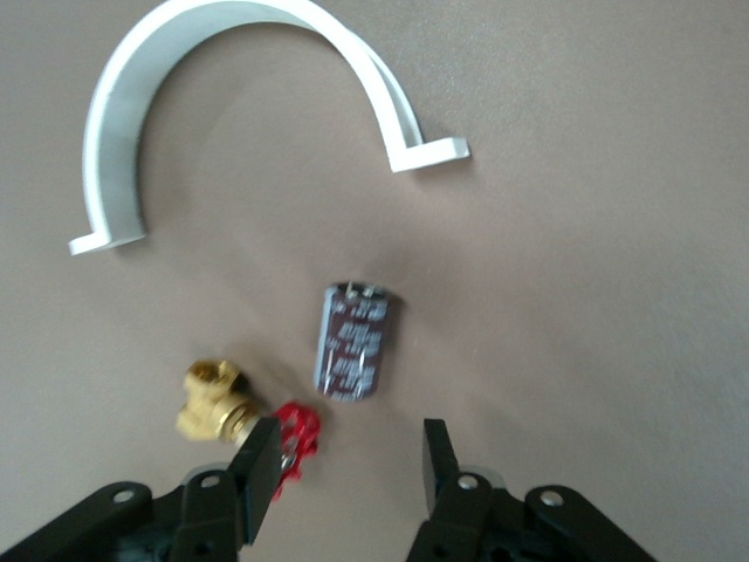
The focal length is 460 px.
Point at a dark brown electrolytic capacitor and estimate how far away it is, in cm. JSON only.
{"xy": [352, 340], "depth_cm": 19.1}
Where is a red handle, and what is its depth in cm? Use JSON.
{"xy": [304, 429], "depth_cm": 21.4}
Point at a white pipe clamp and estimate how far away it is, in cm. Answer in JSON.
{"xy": [144, 68], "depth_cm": 20.7}
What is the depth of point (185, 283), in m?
0.24
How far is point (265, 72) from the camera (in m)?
0.20
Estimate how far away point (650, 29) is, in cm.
16.0
